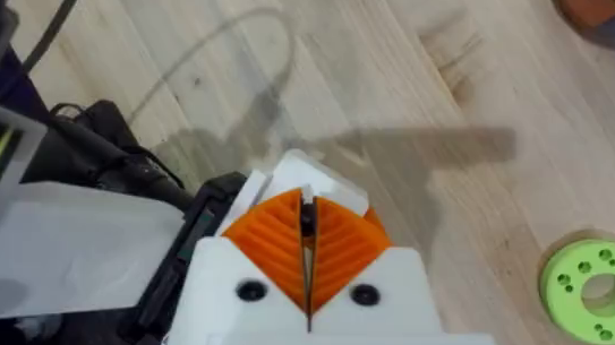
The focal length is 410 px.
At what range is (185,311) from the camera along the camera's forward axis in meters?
0.121

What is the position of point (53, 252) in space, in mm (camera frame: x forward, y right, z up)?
(166, -103, -33)

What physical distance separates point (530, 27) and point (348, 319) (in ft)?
1.146

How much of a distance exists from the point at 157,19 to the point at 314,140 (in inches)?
7.81

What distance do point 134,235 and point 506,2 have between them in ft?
1.163

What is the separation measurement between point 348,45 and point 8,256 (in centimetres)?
31.5

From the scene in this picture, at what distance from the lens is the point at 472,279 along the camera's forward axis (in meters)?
0.385

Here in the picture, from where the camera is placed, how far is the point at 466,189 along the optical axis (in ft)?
1.247

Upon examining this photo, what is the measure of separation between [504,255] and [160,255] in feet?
1.007

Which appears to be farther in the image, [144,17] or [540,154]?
[144,17]

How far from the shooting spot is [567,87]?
1.188 feet

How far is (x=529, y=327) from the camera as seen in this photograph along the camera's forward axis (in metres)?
0.381

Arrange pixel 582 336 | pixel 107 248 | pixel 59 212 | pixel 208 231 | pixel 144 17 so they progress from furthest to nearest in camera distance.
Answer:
1. pixel 144 17
2. pixel 582 336
3. pixel 208 231
4. pixel 107 248
5. pixel 59 212

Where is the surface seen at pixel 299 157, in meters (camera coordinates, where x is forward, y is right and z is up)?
(0.223, -0.004, 0.008)

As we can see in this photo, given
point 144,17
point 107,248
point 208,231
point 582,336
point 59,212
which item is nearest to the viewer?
point 59,212

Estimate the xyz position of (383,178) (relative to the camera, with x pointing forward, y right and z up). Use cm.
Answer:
(39.0, 7.1, -0.5)

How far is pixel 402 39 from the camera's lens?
1.243ft

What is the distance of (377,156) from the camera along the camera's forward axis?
390 mm

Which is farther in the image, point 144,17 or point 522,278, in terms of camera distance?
point 144,17

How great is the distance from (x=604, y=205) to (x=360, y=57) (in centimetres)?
25.0

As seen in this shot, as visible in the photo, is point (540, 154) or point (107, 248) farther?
point (540, 154)

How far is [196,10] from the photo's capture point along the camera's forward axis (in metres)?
0.405

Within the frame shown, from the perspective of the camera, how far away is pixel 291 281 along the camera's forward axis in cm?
13.7
